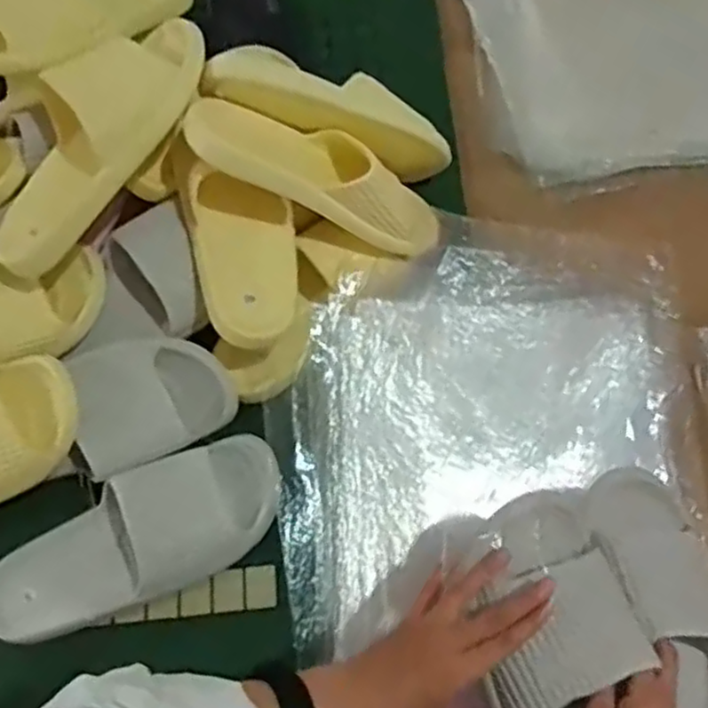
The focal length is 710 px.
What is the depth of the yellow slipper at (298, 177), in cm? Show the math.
Edge pixels: (190, 106), (438, 230)
Real span parallel to the image plane ~ 26.2 cm
Apparent span = sqrt((438 - 190)**2 + (230 - 106)**2) = 277 px
Distance = focal length * real span / apparent span = 710 * 26.2 / 277 = 67.2 cm
